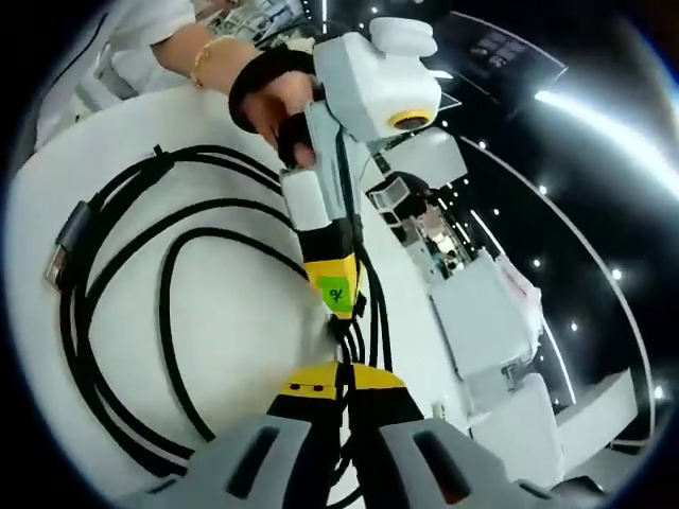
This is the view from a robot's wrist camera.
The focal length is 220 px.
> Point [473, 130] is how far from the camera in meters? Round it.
3.4
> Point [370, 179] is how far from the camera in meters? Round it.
2.2
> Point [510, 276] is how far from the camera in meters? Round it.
0.7
